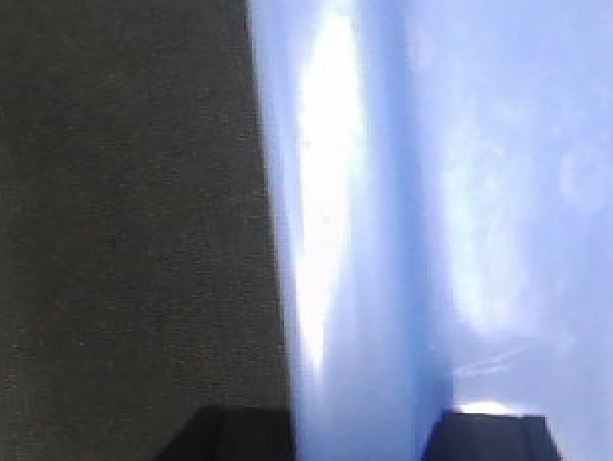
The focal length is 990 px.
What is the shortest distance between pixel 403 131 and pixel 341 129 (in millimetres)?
41

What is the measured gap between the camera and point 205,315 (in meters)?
0.28

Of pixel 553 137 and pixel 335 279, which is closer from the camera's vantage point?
pixel 335 279

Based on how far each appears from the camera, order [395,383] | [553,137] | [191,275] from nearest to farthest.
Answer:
[395,383] → [553,137] → [191,275]

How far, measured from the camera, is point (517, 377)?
0.16 m

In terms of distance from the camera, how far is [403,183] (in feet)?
0.50

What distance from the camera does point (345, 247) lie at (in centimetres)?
11.3

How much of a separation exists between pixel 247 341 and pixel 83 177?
0.07 meters

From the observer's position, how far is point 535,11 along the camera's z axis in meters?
0.15

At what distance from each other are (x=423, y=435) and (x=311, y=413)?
14mm

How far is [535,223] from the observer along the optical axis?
0.16 metres

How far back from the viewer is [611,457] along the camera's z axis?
163 millimetres

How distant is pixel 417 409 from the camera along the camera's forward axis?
0.11 meters

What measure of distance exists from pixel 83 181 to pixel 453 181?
0.518ft

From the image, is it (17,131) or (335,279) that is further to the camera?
(17,131)

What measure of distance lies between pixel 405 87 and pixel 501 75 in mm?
15

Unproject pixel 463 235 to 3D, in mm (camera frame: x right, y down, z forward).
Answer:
(26, 1, 161)

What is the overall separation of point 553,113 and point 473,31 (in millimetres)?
18

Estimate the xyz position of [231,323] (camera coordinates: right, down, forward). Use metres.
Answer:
(-0.021, 0.026, 0.276)

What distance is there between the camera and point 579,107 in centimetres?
15.3

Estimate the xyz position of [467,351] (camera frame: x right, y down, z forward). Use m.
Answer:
(0.027, 0.020, 0.162)

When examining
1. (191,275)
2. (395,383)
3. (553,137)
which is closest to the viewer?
(395,383)
